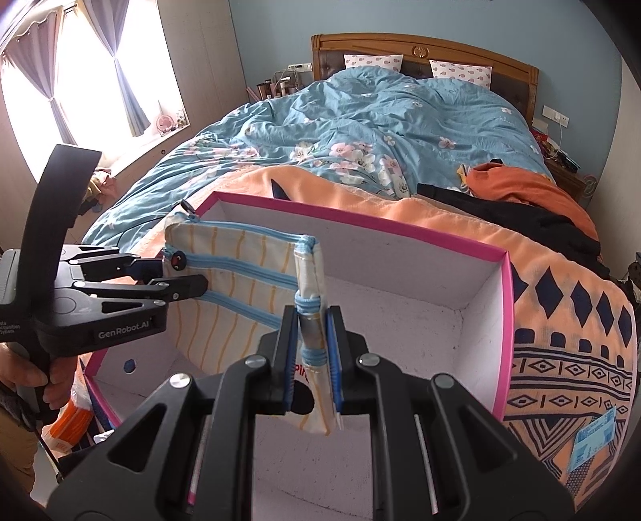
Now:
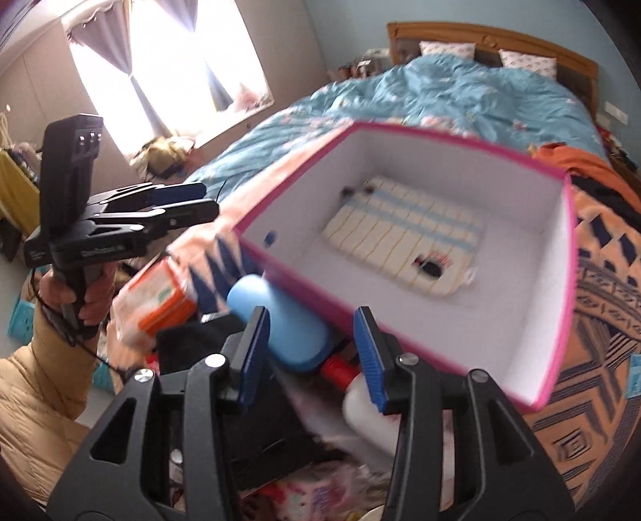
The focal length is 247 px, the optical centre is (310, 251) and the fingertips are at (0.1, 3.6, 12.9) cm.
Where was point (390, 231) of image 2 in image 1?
[253, 333]
